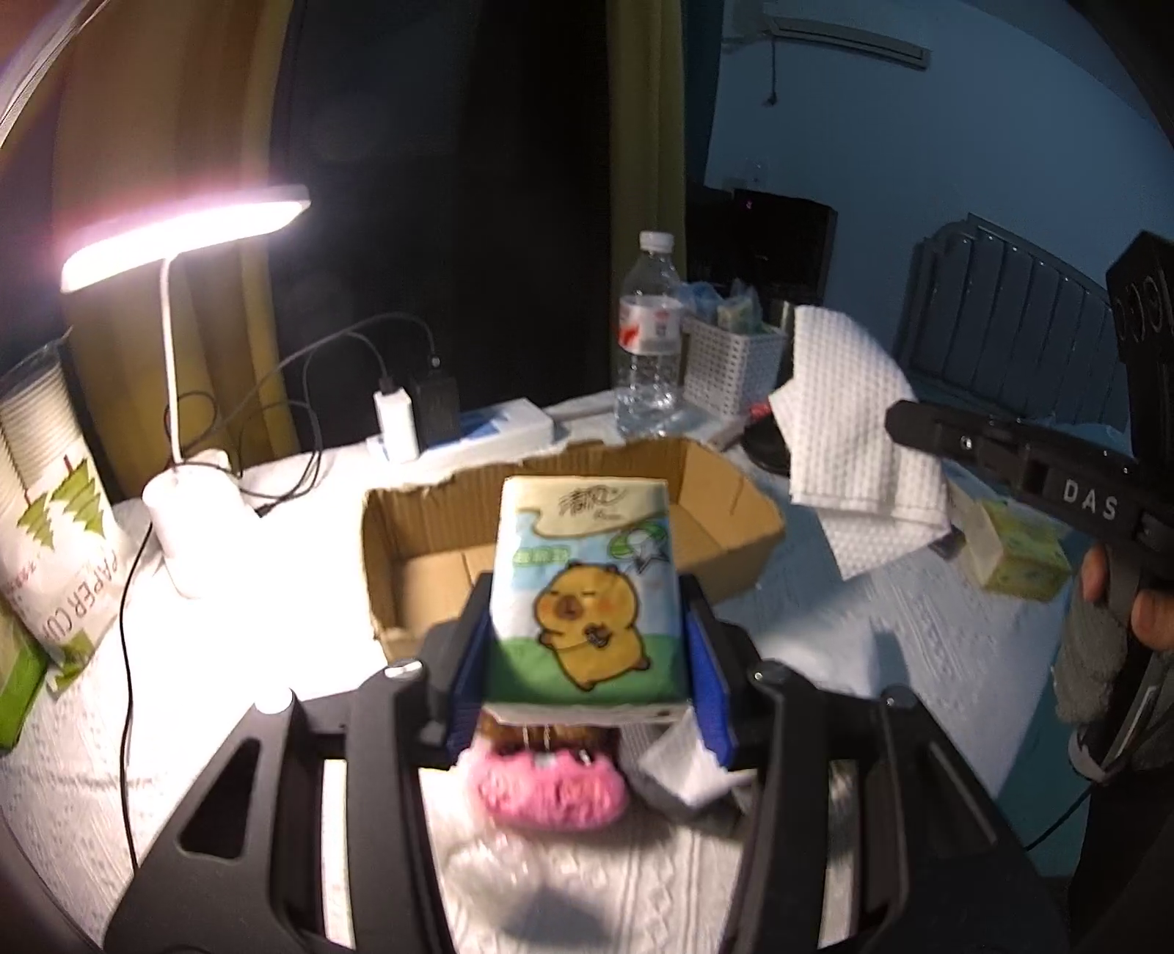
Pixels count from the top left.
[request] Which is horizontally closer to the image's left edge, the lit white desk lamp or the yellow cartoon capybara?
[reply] The lit white desk lamp.
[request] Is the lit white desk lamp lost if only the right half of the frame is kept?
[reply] Yes.
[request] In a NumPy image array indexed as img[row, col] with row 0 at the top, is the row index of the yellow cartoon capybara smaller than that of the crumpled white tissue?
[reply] Yes.
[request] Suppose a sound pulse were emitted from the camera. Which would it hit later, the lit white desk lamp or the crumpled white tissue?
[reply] The lit white desk lamp.
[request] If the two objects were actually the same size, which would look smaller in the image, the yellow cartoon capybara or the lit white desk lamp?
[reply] The lit white desk lamp.
